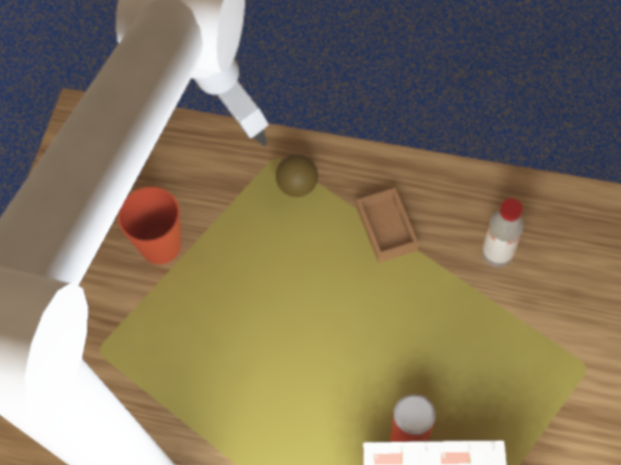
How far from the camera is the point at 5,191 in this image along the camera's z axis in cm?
256.5

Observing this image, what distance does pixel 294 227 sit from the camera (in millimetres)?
1585

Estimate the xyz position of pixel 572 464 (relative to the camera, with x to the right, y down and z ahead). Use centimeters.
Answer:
(36.2, 32.0, 140.7)

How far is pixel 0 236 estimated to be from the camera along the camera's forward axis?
2.286ft

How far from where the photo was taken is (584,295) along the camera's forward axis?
4.982 feet

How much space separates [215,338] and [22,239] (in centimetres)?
83.1

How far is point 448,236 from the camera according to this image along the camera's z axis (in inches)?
61.80

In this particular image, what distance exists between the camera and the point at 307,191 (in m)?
1.57

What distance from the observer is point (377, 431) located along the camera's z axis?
143.6cm

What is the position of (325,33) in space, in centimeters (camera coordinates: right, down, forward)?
(3.9, -53.5, 275.0)

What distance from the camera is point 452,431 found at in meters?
1.43
